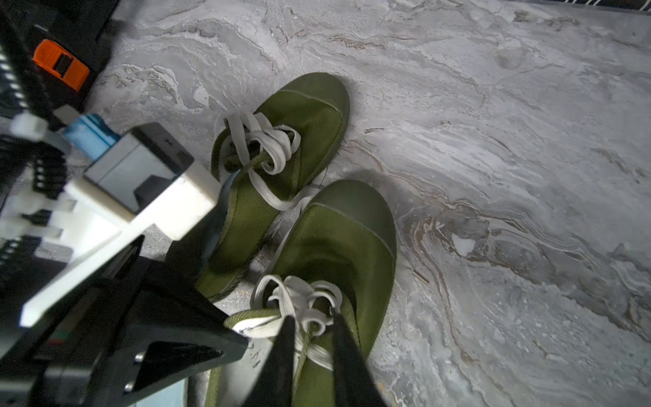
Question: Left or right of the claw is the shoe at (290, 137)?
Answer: Left

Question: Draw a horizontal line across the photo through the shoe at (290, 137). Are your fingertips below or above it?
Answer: Below

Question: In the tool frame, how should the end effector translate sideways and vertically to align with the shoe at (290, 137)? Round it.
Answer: Left: 2 centimeters / up: 4 centimeters

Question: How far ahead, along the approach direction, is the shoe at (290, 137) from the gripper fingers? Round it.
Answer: Approximately 14 centimeters

